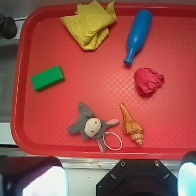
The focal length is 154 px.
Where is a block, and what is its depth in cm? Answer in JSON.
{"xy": [47, 77], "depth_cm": 29.8}
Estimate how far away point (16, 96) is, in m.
0.30
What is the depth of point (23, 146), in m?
0.29
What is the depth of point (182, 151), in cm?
28.3
